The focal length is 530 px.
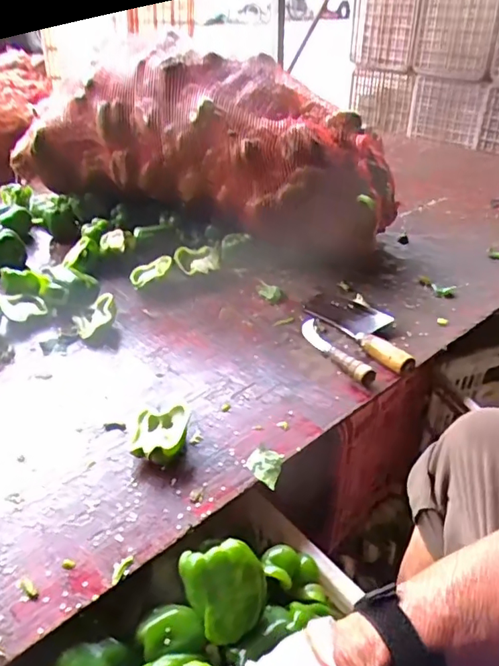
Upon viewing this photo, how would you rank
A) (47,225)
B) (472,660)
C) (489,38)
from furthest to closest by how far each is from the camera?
1. (489,38)
2. (47,225)
3. (472,660)

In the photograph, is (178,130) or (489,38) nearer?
(178,130)

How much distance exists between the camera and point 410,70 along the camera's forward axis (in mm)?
2162

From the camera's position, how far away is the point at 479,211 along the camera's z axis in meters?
1.178

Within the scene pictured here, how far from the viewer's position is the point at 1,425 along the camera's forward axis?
2.193 ft

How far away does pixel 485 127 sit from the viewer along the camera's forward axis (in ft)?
6.103

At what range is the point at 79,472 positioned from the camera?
602mm

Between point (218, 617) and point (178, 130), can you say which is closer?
point (218, 617)

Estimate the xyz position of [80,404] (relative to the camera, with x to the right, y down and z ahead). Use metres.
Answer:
(-0.226, 0.096, 0.705)

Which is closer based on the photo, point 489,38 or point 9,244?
point 9,244

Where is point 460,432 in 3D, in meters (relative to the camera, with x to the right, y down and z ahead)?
(0.217, 0.102, 0.540)

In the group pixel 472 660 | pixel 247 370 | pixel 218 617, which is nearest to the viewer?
pixel 472 660

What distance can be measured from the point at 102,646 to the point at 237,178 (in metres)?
0.735

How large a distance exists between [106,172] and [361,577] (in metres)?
0.902

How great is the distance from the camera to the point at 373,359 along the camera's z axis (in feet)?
2.482

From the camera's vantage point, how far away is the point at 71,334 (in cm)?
83.2

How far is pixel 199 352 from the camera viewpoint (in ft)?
2.601

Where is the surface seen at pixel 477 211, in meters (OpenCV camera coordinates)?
(0.512, -0.273, 1.182)

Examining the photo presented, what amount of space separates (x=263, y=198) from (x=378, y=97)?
1.781 metres

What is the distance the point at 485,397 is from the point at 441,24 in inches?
60.87

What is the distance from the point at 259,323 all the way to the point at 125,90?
53.8 centimetres

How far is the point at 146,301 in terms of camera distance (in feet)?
2.994

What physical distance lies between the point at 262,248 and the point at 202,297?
0.170m
